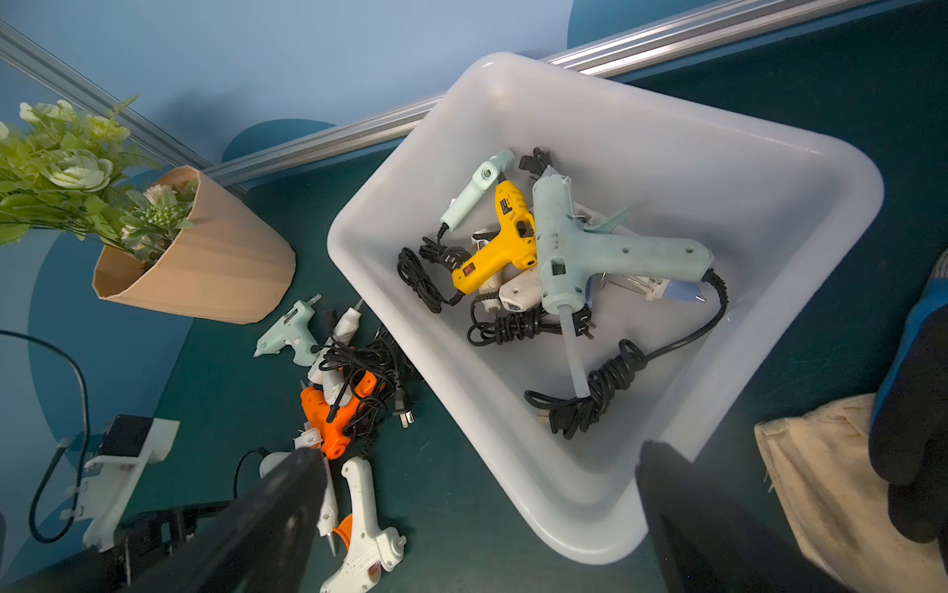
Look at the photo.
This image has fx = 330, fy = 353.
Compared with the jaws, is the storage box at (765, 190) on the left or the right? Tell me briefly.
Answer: The storage box at (765, 190)? right.
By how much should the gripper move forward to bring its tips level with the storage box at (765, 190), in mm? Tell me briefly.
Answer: 203 mm more.
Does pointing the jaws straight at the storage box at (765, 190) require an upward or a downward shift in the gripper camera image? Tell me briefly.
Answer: Looks like up.
